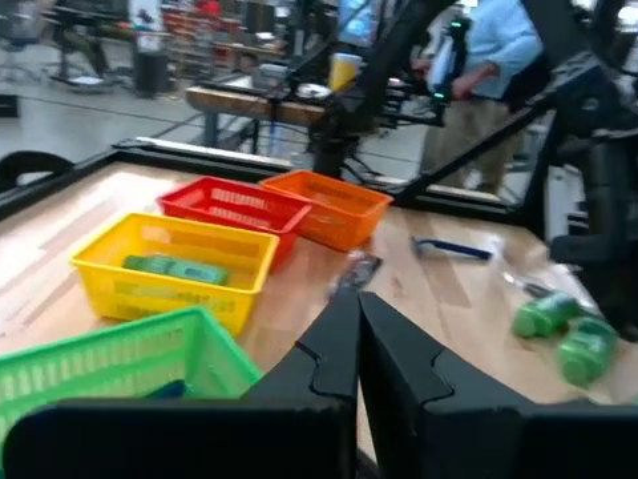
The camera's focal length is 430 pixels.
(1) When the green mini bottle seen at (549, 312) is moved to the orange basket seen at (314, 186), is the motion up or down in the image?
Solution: up
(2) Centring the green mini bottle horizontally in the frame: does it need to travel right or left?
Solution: left
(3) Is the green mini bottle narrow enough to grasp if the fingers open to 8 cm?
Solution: yes
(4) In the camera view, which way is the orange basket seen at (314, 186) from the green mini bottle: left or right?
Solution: left
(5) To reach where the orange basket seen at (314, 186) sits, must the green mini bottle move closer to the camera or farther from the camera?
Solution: farther
